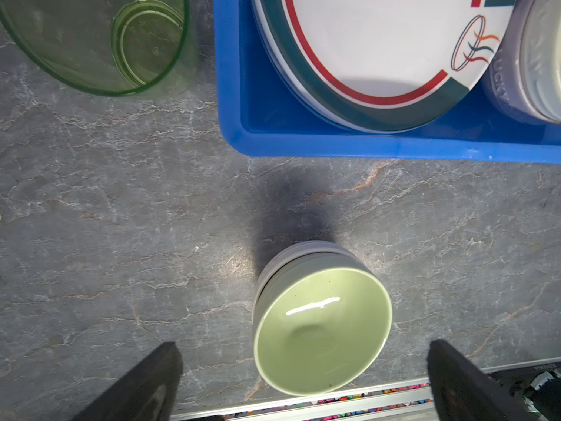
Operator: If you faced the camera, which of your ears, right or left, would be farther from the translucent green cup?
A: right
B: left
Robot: B: left
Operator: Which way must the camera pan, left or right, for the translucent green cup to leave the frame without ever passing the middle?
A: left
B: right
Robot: B: right
